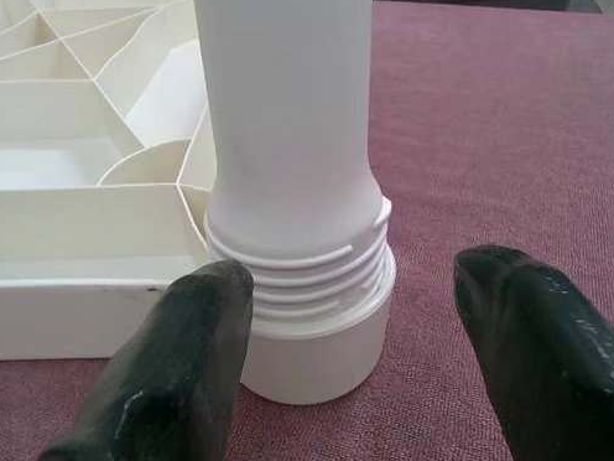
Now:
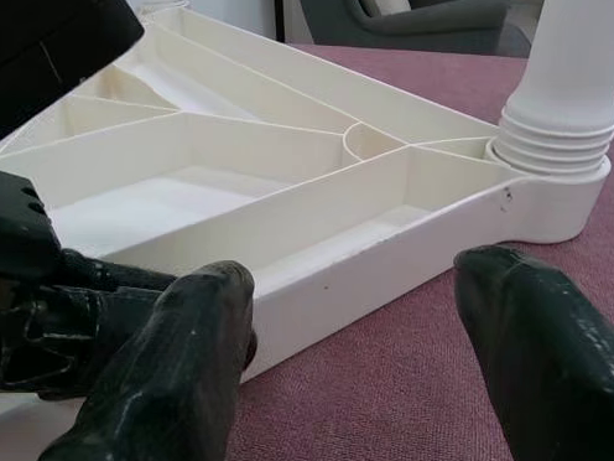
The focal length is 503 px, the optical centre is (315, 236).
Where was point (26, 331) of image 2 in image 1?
moved
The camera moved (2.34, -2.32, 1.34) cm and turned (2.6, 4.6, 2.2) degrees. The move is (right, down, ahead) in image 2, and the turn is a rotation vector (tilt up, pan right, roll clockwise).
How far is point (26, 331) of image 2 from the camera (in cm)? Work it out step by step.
Same point in image 1: it moved, so can't triangulate
Estimated depth ≈ 9.3 cm
